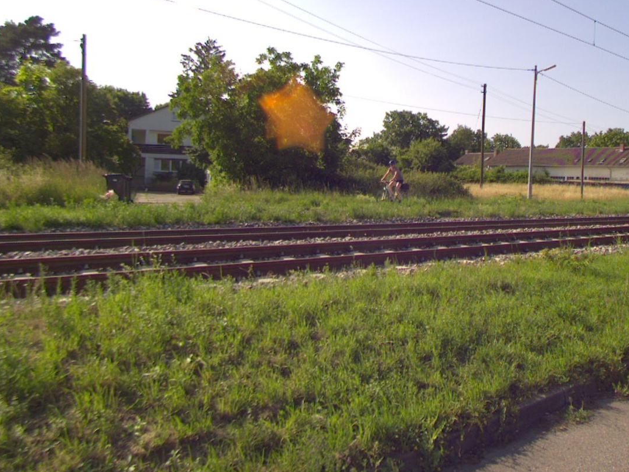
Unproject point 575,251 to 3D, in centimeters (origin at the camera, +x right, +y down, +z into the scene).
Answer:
(436, 26, 936)

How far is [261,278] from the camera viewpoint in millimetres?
6165

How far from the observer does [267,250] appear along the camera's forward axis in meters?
8.22

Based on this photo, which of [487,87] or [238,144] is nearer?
[238,144]

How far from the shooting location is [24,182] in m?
17.5

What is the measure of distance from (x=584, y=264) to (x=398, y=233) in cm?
456

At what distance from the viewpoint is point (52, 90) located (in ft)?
110

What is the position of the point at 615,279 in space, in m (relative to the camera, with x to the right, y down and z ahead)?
(3.94, 0.56, 7.31)

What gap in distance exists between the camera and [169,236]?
34.8ft

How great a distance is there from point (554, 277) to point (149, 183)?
6740cm

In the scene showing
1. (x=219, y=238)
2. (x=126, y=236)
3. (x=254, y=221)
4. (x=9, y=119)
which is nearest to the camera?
(x=219, y=238)

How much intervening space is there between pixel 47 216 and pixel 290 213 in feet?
16.5

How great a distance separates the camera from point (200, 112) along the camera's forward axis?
32.8m

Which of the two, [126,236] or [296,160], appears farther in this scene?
[296,160]

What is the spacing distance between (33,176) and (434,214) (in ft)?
38.7

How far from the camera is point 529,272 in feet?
21.8

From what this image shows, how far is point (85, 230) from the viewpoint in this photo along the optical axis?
1042cm

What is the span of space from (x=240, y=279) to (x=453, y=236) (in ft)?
18.2

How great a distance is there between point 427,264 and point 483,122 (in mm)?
44417

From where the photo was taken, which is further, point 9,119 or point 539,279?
point 9,119

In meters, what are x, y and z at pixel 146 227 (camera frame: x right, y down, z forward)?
(-3.06, -0.17, 11.11)

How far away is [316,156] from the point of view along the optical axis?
35.4m

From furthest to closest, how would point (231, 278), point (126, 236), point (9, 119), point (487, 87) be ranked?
1. point (487, 87)
2. point (9, 119)
3. point (126, 236)
4. point (231, 278)
